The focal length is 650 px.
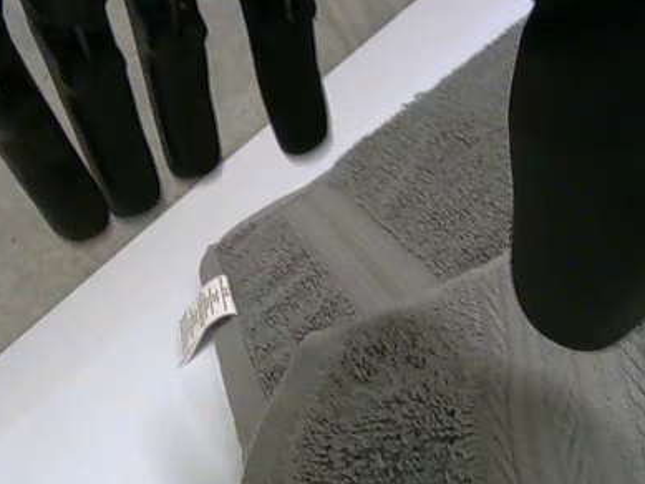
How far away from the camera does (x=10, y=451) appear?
1.252 ft

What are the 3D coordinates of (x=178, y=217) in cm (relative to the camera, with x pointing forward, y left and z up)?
(55.9, 12.5, 2.0)

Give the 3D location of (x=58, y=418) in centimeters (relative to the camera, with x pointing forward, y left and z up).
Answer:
(37.7, 16.0, -10.7)

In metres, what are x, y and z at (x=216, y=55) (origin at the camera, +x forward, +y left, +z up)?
(0.603, 0.097, 0.168)

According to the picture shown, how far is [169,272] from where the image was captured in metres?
0.463

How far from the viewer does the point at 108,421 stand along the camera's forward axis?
339 millimetres

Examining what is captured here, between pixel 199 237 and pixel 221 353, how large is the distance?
0.182 meters

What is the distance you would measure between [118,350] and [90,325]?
3.23 inches

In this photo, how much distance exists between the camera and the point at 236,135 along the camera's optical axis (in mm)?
621

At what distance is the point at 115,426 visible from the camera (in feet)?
1.084

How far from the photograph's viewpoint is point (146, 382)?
1.142 feet

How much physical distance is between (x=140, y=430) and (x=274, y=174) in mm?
239

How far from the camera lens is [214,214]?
505 millimetres

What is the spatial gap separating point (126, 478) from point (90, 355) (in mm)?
158

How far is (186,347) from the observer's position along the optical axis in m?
0.352

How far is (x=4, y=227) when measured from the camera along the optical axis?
544 millimetres
